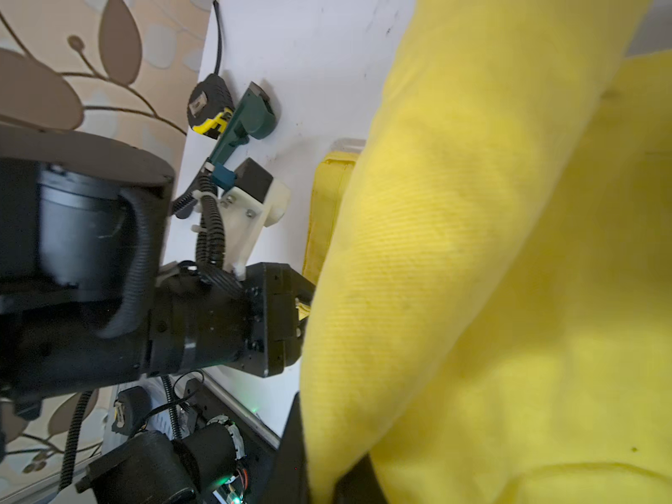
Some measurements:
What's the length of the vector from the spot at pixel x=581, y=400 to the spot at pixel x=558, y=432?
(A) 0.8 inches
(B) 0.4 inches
(A) 0.8 inches
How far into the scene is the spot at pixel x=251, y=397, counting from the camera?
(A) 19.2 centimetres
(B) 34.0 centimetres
(B) 34.0 centimetres
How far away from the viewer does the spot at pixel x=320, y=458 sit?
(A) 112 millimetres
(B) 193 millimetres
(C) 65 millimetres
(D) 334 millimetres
(C) 65 millimetres
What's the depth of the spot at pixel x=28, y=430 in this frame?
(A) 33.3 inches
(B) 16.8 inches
(B) 16.8 inches
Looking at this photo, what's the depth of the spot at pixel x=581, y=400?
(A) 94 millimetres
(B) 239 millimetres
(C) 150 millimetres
(C) 150 millimetres
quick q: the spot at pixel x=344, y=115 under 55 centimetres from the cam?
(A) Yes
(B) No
(A) Yes
